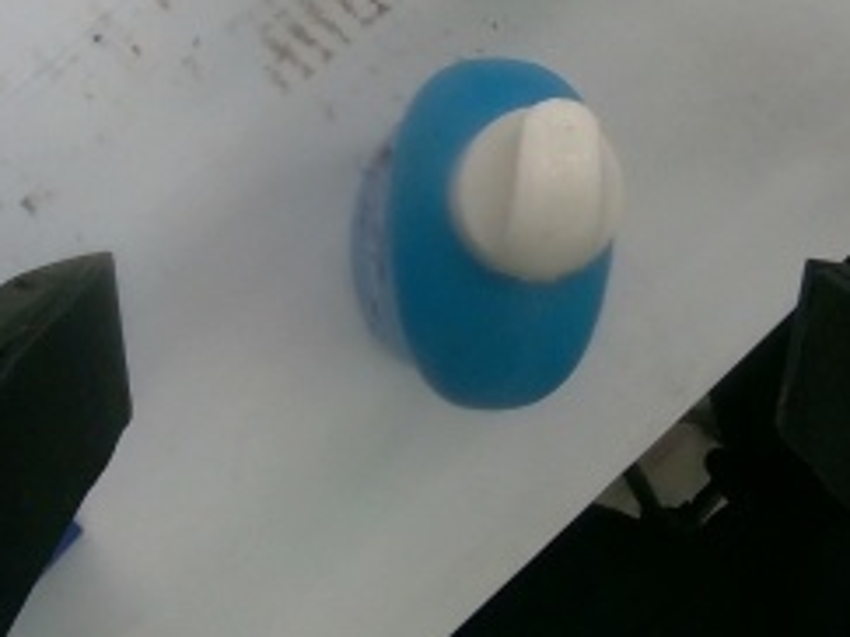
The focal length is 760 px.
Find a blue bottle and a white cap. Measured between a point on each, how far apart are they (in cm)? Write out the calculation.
Blue bottle: pixel (491, 194), depth ~ 14.1 cm
White cap: pixel (536, 190), depth ~ 13.7 cm
Gap in the image plane ~ 0.8 cm
Depth gap = 14.1 - 13.7 = 0.4 cm
Total distance = sqrt(gap in the image plane**2 + depth gap**2) = sqrt(0.8**2 + 0.4**2) = 0.9 cm
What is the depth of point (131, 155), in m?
0.323
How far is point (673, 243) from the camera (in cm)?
34.4
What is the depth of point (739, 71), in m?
0.350
